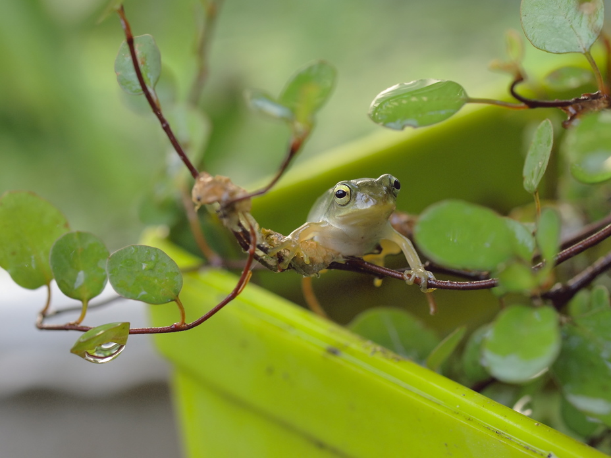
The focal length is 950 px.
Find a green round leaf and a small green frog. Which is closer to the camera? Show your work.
Green round leaf: pixel (465, 236), depth ~ 15.5 cm
Small green frog: pixel (357, 224), depth ~ 19.7 cm
Comparison: 15.5 < 19.7
Closer: green round leaf
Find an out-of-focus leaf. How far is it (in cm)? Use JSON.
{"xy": [417, 103], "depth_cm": 17.3}
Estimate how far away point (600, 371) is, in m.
0.18
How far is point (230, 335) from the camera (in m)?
0.22
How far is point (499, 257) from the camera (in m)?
0.16
